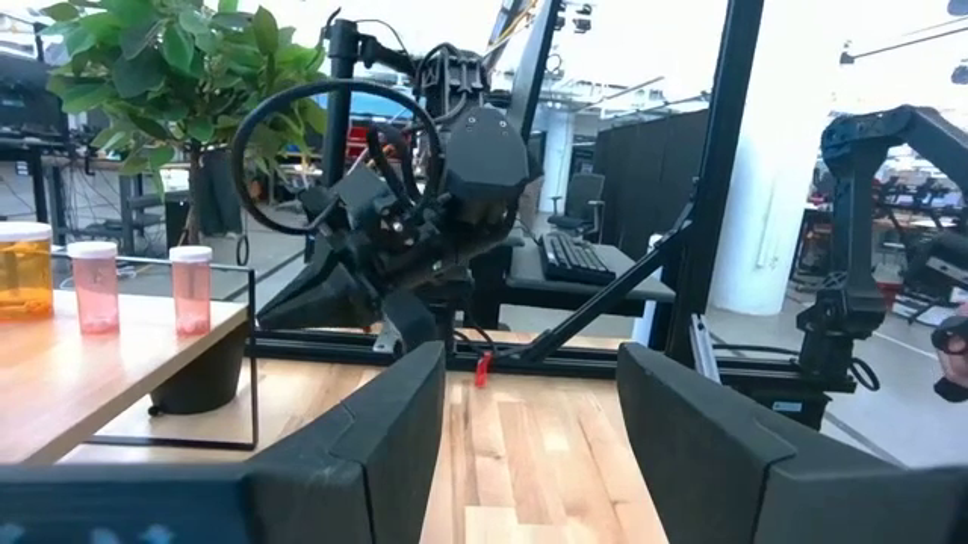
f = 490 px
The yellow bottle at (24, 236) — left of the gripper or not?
yes

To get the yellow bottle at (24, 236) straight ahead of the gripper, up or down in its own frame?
Shift down.

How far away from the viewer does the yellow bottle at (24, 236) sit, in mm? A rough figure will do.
It's 341 mm away.

